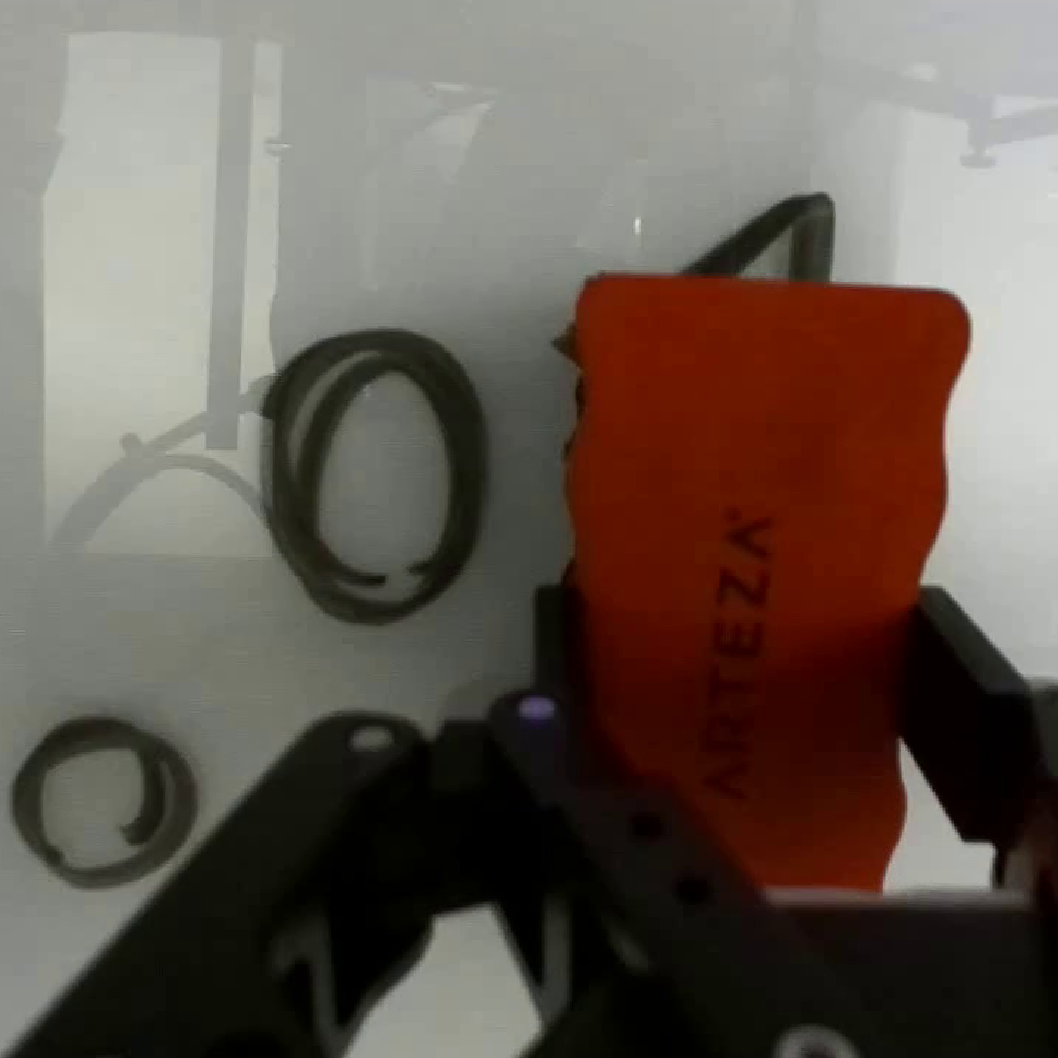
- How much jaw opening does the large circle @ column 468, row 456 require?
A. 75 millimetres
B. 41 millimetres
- B
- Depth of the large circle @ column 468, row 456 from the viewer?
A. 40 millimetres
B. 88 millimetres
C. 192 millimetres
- C
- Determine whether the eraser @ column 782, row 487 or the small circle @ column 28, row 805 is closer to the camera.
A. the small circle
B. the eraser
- B
